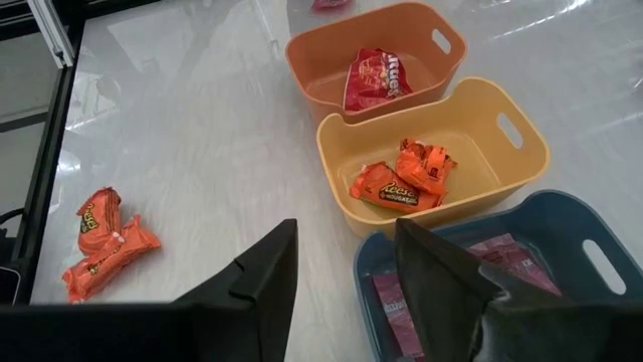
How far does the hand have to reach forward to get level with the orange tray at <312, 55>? Along the gripper's pointing direction, the orange tray at <312, 55> lies ahead of the fingertips by 26.9 cm.
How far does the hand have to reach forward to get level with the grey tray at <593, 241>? Along the gripper's pointing direction, the grey tray at <593, 241> lies ahead of the fingertips by 8.5 cm.
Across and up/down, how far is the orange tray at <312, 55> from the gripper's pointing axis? In the gripper's own frame, pointing the fingers straight at the orange tray at <312, 55> calls for a shift of 1.9 cm to the left and 5.8 cm up.
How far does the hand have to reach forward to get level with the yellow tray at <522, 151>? Along the gripper's pointing direction, the yellow tray at <522, 151> lies ahead of the fingertips by 14.3 cm.
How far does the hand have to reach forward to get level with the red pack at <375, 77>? Along the gripper's pointing direction, the red pack at <375, 77> lies ahead of the fingertips by 24.8 cm.
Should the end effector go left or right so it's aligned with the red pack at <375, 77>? To center on the red pack at <375, 77>, the arm must translate right.
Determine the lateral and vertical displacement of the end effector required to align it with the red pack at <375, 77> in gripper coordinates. The sideways and vertical offset from the gripper's axis to the red pack at <375, 77> is 4.4 cm to the right and 3.7 cm up.
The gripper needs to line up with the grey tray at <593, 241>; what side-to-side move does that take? The lateral move that lines the hand up with the grey tray at <593, 241> is 16.4 cm to the right.
